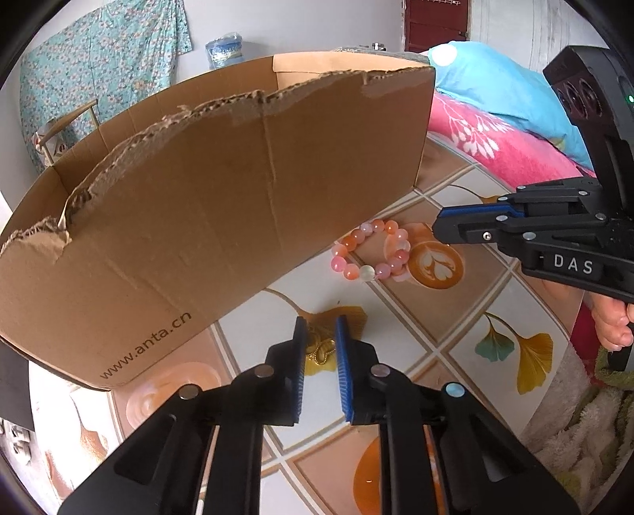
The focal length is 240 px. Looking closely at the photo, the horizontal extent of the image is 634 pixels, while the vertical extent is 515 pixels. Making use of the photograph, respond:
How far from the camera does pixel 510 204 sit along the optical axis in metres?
0.126

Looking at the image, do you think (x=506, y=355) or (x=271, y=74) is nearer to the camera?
(x=506, y=355)

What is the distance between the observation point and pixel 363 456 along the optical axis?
8.7cm

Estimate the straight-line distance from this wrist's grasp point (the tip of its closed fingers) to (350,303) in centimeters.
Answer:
2.5

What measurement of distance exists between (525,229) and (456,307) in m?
0.064

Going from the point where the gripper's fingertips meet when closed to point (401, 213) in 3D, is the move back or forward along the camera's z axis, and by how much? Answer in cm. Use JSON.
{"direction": "forward", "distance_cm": 5.2}

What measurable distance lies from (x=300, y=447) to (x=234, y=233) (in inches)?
4.14

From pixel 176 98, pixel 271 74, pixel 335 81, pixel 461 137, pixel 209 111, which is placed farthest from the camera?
pixel 461 137

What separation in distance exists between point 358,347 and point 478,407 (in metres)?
0.053

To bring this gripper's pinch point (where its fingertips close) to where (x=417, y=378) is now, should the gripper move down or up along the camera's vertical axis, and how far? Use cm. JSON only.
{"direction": "down", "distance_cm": 2.3}

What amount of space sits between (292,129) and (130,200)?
0.066 meters

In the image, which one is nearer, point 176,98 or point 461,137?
point 176,98

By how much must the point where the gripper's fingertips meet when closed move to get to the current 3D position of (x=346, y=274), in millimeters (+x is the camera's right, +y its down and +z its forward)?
(18, -30, 14)

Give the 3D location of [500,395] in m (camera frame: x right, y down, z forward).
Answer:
(0.102, 0.072, 0.093)

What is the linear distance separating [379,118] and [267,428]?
0.171m

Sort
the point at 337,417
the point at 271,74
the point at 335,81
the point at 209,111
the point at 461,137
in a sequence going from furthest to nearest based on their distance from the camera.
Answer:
the point at 461,137
the point at 271,74
the point at 337,417
the point at 335,81
the point at 209,111

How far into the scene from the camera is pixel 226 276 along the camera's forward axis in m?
0.118

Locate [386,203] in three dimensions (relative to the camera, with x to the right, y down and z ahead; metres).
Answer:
(0.055, -0.050, 0.182)

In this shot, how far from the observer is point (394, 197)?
0.185 m

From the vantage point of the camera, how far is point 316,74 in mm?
193

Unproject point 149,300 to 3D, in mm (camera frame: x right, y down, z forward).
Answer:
(-76, 15, 91)

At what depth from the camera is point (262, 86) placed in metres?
0.236

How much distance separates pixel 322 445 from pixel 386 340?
0.211 ft

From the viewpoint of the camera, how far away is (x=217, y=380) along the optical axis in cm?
11.4

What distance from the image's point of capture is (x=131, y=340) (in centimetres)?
9.5

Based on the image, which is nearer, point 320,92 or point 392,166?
point 320,92

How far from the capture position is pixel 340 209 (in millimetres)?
146
